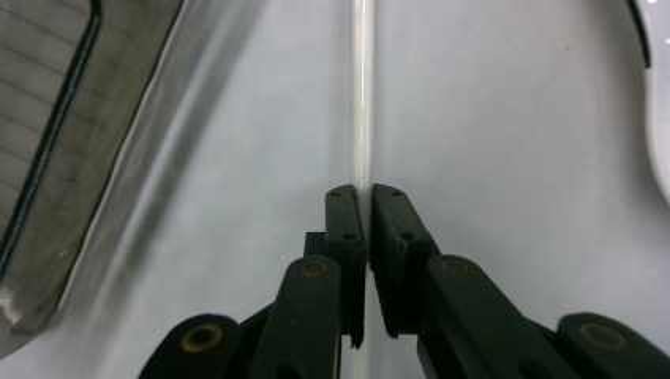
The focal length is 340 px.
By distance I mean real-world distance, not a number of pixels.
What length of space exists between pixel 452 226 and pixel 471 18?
0.07 m

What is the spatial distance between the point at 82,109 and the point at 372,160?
3.21 inches

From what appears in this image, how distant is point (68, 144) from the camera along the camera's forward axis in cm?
8.8

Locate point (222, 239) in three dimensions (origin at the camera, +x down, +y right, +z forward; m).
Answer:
(0.017, -0.039, 0.118)

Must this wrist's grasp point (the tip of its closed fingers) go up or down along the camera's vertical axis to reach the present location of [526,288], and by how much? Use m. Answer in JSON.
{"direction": "down", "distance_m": 0.027}

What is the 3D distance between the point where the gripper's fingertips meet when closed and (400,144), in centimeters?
2.6

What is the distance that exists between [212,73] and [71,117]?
4.2 centimetres

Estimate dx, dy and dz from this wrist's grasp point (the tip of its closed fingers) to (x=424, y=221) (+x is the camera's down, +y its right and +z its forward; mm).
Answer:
(4, 21, 3)

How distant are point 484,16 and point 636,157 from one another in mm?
69

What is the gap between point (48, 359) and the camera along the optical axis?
4.86 inches

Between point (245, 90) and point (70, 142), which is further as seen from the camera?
point (245, 90)

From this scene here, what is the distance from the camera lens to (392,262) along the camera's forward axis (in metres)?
0.07

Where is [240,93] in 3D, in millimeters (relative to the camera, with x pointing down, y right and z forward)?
(-31, -31, 112)

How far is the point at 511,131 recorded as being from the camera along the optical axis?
0.11m

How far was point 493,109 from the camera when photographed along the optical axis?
4.41 inches

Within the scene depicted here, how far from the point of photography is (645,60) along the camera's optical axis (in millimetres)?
99

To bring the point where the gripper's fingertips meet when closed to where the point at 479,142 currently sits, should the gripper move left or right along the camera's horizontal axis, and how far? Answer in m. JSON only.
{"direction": "right", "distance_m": 0.038}

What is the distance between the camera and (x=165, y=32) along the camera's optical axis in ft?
0.34

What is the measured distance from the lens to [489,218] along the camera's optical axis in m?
0.12

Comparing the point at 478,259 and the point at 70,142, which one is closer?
the point at 70,142

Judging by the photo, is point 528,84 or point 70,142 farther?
point 528,84

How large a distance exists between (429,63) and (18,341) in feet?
0.51

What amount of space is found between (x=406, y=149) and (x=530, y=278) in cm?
6.3

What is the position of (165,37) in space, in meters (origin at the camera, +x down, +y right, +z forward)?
(-0.048, -0.053, 0.106)

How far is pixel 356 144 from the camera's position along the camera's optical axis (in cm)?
11.3
